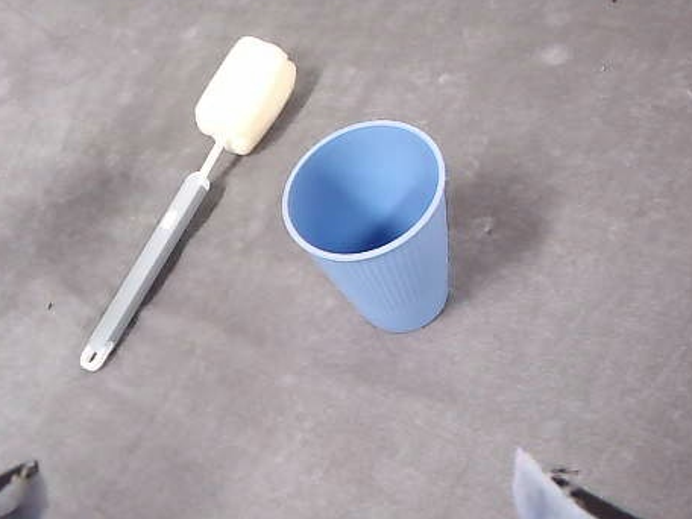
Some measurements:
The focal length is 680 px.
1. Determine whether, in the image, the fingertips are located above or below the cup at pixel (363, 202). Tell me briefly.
The fingertips appear below the cup at pixel (363, 202) in the image.
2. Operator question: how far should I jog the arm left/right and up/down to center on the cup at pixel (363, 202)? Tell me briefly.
4.5cm right and 0.8cm up in the gripper frame.
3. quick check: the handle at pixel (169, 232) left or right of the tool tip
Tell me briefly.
Left for the handle at pixel (169, 232).
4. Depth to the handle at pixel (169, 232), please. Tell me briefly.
49.7cm from the camera.
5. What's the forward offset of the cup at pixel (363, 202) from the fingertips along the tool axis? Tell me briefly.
Approx. 28.4cm.
